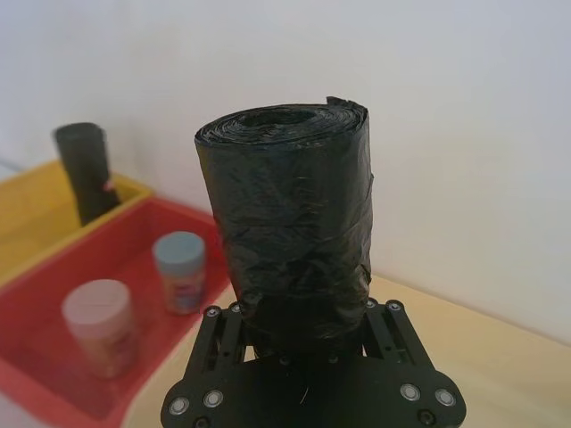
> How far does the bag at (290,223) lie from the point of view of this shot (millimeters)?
93 mm
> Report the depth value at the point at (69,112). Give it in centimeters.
46.9 cm
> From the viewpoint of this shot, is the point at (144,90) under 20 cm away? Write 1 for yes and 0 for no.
0
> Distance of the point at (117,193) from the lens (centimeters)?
43.2 cm
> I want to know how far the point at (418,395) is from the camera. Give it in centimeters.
10.1 cm
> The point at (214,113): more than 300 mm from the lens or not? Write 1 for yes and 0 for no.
1
